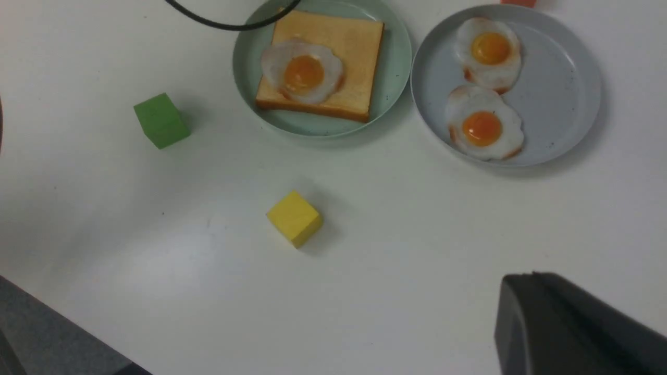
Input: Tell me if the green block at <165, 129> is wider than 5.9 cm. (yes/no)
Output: no
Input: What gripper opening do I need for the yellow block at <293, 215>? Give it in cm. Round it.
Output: 4 cm
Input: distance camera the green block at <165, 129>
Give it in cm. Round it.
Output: 46 cm
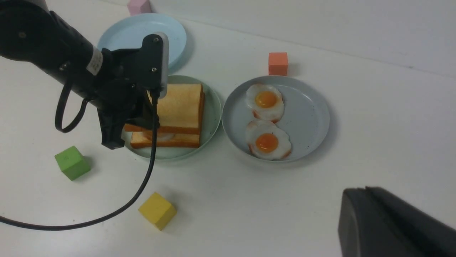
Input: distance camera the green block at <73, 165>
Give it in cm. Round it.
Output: 51 cm
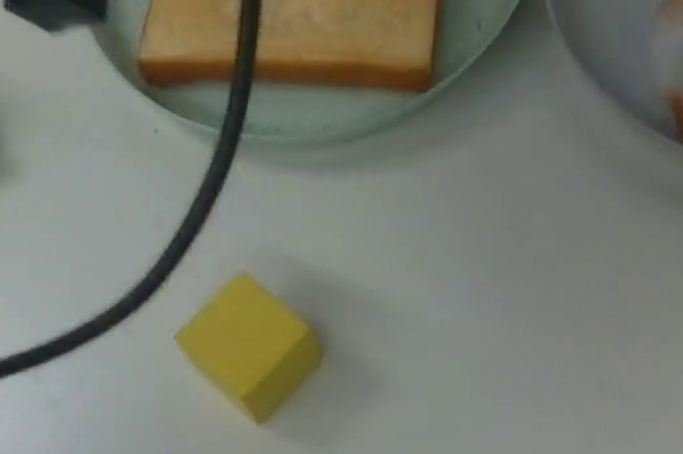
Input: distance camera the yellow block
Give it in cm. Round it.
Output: 41 cm
